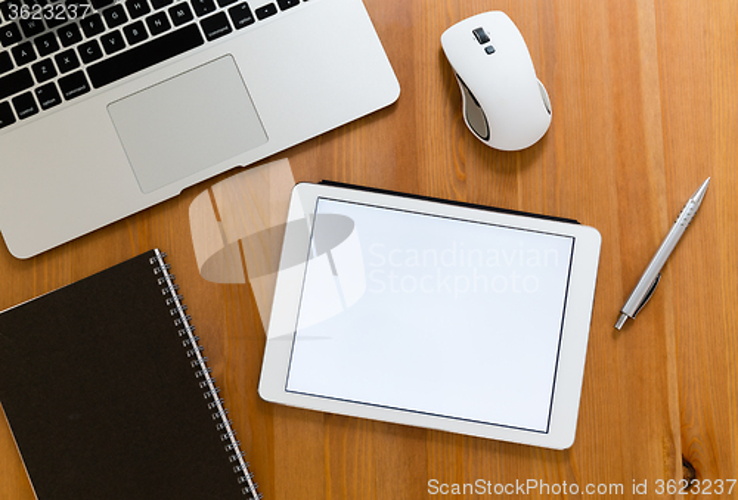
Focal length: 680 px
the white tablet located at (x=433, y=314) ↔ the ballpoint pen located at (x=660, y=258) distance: 0.185 m
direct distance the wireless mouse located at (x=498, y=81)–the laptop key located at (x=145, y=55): 0.265 m
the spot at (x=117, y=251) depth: 0.539 m
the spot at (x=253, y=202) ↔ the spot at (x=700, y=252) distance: 0.360 m
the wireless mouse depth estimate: 0.505 m
